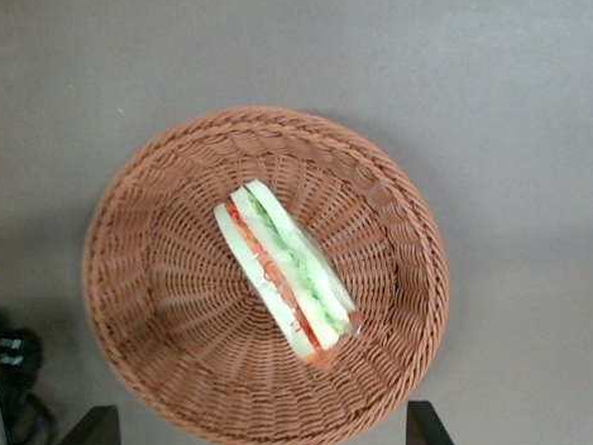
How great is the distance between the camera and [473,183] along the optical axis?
413mm

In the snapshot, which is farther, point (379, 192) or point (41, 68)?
point (41, 68)

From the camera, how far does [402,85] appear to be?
402 mm

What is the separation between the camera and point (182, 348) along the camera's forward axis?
459mm

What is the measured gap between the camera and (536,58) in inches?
15.25

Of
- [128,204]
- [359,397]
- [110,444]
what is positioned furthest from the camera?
[359,397]

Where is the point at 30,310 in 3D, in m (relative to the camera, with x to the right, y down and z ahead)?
(-0.249, 0.083, 0.475)

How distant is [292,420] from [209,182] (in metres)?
0.22

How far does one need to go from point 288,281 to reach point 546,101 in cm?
25.9

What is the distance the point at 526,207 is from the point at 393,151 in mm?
127

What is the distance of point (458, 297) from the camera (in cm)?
43.7

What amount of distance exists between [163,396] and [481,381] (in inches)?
11.58

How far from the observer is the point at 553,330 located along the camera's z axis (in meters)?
0.44

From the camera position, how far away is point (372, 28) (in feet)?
1.29

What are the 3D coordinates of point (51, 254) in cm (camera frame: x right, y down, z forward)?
(-22.3, 3.0, 46.1)

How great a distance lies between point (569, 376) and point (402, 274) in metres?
0.20

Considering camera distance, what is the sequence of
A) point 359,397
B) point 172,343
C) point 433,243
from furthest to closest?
1. point 172,343
2. point 359,397
3. point 433,243

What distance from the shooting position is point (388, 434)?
0.47 metres

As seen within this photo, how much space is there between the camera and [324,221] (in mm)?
416

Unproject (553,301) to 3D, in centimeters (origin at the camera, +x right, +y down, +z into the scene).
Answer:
(23.5, 7.2, 43.0)

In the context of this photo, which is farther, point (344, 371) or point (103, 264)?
point (344, 371)

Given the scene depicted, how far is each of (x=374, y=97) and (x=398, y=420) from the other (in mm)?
307
